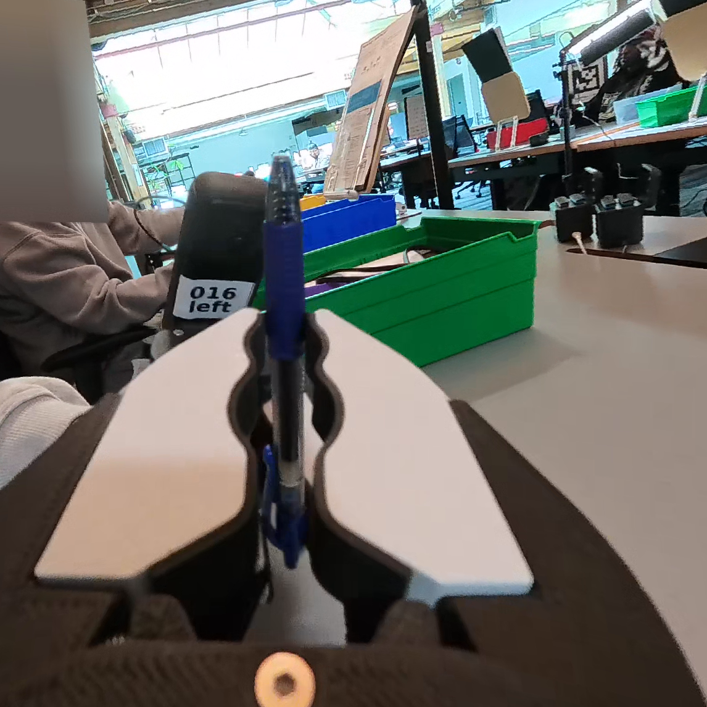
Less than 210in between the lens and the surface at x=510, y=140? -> yes
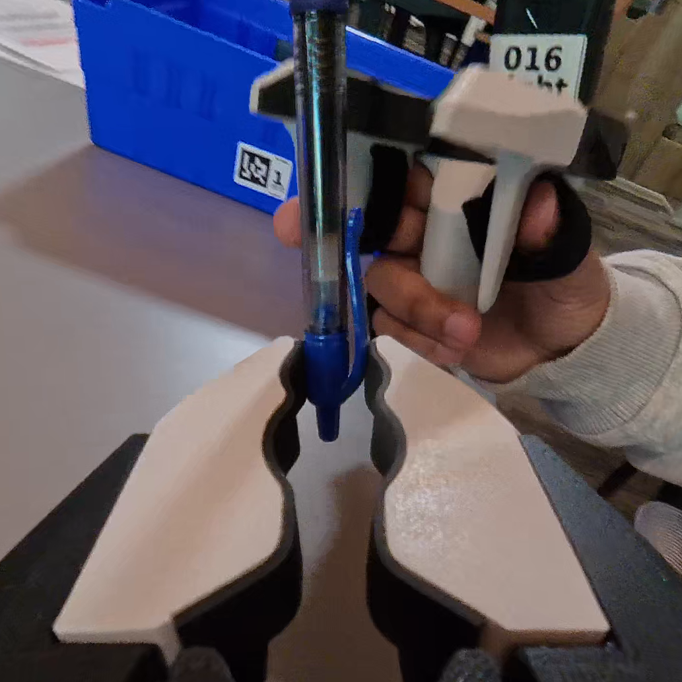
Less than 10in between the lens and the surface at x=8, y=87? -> no
